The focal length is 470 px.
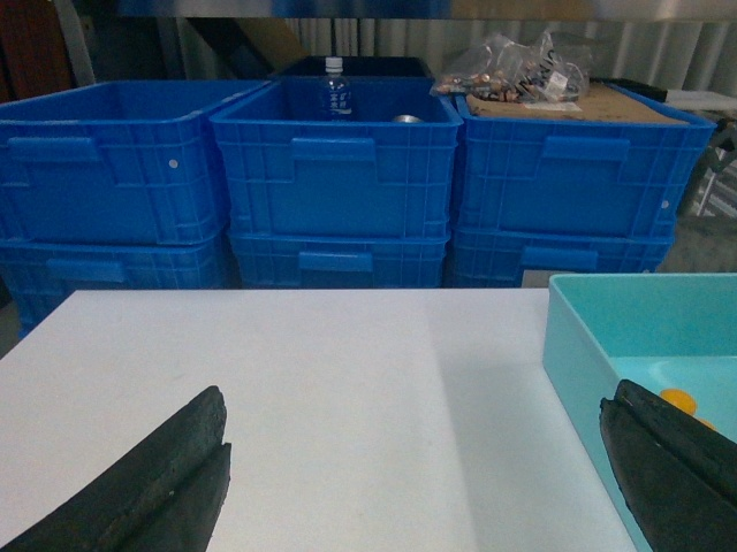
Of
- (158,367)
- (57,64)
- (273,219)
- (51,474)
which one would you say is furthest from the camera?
(57,64)

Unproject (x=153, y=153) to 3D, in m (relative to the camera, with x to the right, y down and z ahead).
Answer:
(-0.268, -0.159, 0.548)

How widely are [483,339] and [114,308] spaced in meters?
0.455

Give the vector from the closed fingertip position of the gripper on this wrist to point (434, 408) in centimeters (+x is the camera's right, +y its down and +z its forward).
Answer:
(4.2, 9.1, 33.7)

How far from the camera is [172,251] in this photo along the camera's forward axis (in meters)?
0.605

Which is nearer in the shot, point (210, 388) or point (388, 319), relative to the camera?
point (210, 388)

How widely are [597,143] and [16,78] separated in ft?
3.211

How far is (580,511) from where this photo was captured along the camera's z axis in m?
0.346

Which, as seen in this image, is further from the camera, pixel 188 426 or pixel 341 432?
pixel 341 432

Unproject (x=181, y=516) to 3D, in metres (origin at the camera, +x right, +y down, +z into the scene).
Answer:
(-0.035, 0.040, 0.081)

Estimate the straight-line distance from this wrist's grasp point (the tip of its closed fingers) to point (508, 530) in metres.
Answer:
0.290

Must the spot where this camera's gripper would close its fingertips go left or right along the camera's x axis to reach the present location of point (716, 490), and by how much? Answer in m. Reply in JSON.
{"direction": "right", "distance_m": 0.045}

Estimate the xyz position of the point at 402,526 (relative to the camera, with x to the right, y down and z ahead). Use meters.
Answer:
(0.016, 0.173, 0.336)

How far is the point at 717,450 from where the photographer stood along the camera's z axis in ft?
0.250

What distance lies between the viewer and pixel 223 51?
129.4 cm

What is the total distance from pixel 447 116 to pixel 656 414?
0.605 metres

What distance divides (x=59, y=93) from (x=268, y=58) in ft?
2.386

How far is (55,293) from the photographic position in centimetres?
65.1

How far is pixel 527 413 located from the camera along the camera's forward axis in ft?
1.417

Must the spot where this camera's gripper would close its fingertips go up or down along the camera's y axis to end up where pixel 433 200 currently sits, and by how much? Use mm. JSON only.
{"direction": "up", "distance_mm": 138}

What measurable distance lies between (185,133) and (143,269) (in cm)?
19.5

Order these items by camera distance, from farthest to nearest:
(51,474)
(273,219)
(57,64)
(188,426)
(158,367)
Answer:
(57,64)
(273,219)
(158,367)
(51,474)
(188,426)

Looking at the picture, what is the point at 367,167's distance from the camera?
59.3cm

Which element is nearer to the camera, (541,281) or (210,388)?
(210,388)

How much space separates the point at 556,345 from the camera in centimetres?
44.1

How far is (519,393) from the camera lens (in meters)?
0.454

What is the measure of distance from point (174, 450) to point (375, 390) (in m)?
0.390
